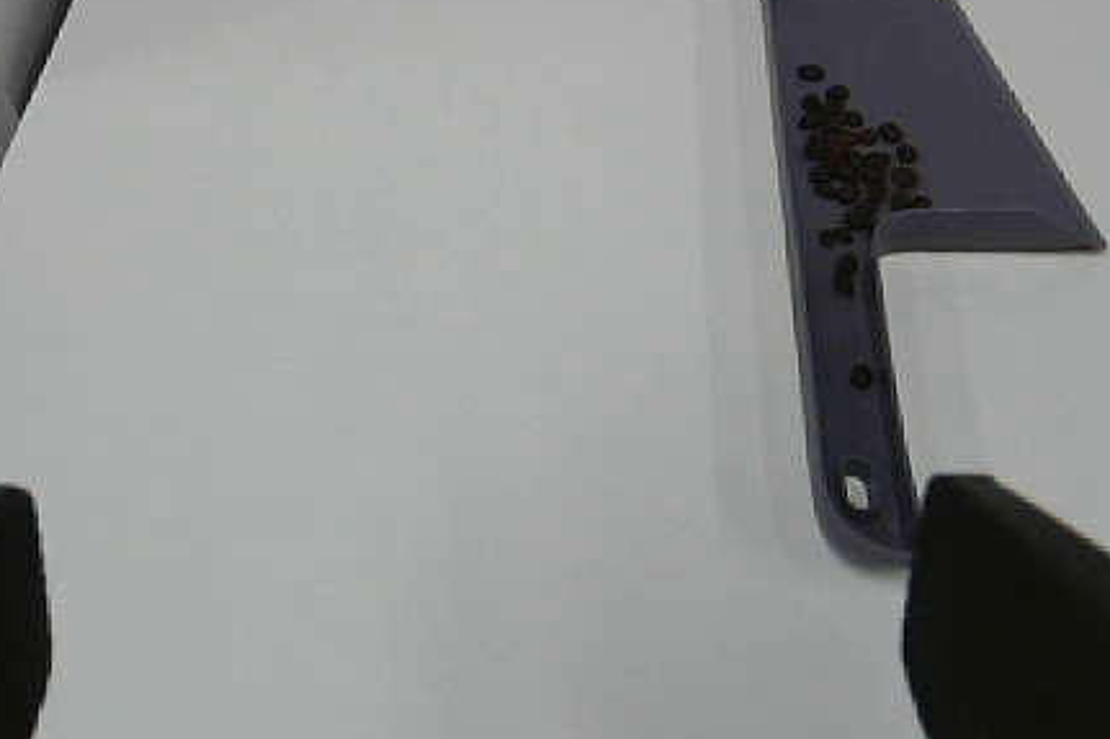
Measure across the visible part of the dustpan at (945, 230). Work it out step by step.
True size ≈ 11.9 cm
Opposite edges: (789, 247), (1088, 215)
Size in the image = √((1088 − 789)² + (247 − 215)²) = 301 px
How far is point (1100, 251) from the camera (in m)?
0.491
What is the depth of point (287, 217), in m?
0.535
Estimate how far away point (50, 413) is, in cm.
47.5
